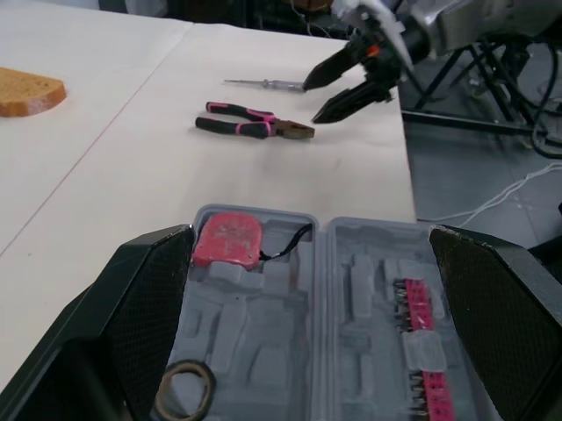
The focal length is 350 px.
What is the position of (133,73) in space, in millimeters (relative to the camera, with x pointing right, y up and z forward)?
(-244, 221, 554)

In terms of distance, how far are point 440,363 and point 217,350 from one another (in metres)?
0.17

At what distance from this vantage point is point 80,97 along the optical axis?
501mm

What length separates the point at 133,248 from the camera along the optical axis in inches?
2.93

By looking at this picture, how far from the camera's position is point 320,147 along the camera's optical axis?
0.45m

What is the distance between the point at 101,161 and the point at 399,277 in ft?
1.18

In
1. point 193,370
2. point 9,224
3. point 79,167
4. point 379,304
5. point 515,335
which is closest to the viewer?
point 515,335

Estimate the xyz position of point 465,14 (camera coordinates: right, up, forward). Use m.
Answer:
(0.175, 0.187, 0.327)

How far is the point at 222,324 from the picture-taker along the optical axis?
27.2cm

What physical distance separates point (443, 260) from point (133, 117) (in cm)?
47.8

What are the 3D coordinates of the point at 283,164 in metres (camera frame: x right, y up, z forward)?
(0.000, 0.054, 0.420)

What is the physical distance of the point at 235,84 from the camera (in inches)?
21.30

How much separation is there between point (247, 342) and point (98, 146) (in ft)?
1.05

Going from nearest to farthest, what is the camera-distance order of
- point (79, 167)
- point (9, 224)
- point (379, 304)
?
point (379, 304) < point (9, 224) < point (79, 167)

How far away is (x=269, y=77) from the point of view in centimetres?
55.8

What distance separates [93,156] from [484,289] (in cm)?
44.6

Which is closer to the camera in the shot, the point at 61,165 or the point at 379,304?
the point at 379,304

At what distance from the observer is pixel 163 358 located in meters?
0.08

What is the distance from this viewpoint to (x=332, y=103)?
386 mm

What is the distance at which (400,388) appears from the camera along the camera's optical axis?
0.820 ft

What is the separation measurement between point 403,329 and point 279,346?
10.2 centimetres

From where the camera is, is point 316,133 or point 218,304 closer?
point 218,304

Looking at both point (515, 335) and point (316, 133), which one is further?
point (316, 133)
